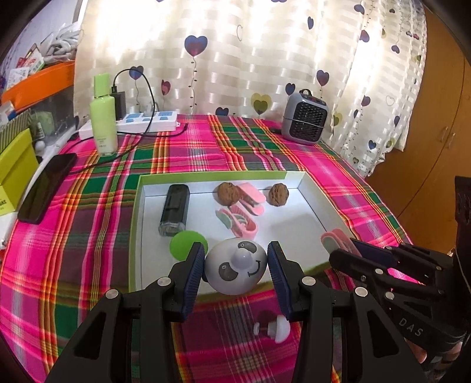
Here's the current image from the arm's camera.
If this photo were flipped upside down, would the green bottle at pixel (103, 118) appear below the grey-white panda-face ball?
yes
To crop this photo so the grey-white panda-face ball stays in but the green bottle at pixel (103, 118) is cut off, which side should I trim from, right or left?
left
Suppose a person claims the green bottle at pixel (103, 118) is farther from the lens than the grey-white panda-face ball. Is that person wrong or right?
right
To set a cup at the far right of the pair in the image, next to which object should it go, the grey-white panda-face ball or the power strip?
the grey-white panda-face ball
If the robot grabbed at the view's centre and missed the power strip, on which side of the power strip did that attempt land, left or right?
right
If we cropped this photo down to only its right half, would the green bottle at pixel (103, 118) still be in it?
no
